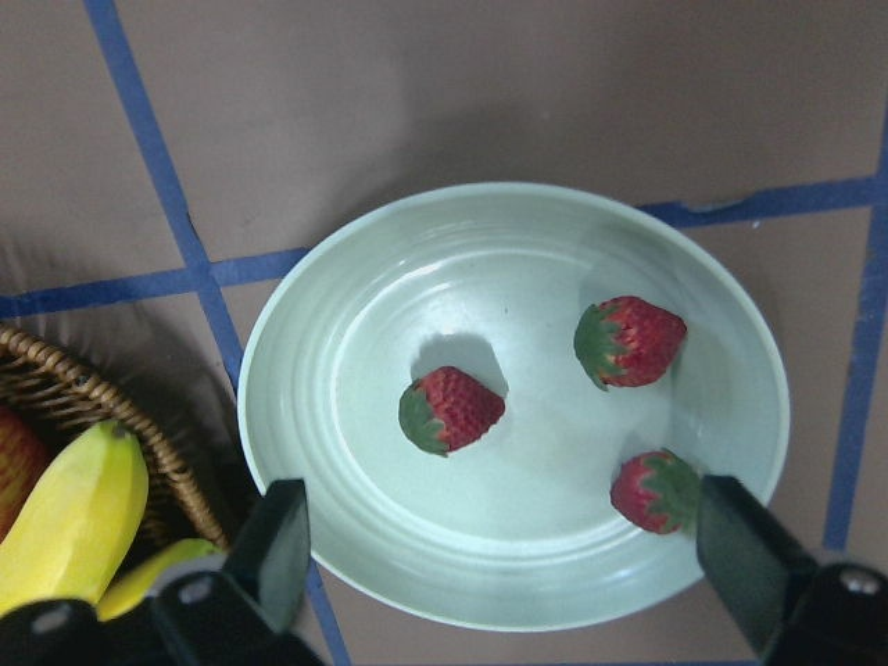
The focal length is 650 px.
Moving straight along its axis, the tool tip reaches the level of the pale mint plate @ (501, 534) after 0.107 m.
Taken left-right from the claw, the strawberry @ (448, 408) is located 0.015 m to the left.
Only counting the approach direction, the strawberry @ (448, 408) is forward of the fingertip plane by 0.065 m.
